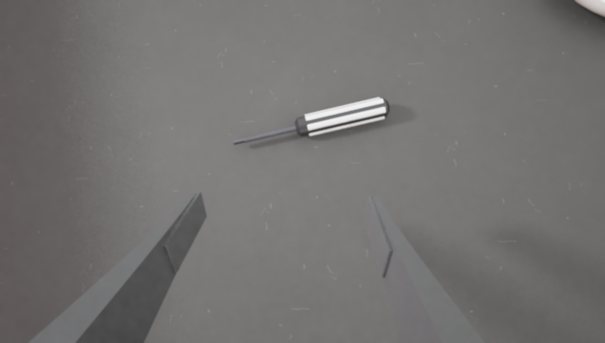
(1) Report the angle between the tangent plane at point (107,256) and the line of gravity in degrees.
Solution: 90
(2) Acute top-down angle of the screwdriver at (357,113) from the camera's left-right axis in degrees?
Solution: 12
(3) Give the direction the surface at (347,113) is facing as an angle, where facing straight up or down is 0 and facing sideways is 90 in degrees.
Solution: 7
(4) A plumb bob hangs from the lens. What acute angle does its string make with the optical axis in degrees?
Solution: 14
